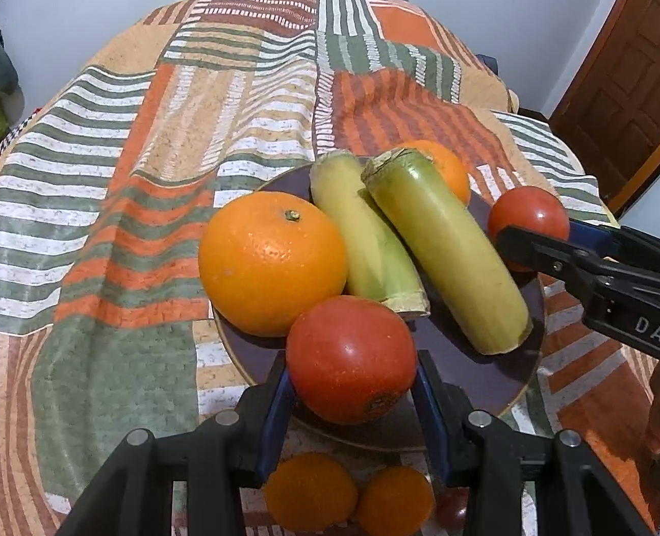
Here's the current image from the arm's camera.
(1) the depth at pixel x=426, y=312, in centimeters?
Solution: That's 13.6 cm.
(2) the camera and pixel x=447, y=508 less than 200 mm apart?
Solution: yes
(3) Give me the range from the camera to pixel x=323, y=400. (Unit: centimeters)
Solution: Roughly 8.9 cm.
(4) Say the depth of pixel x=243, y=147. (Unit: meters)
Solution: Around 0.209 m.
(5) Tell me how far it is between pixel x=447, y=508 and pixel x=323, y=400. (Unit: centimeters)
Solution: It's about 8.3 cm.
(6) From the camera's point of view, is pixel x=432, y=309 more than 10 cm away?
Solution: yes
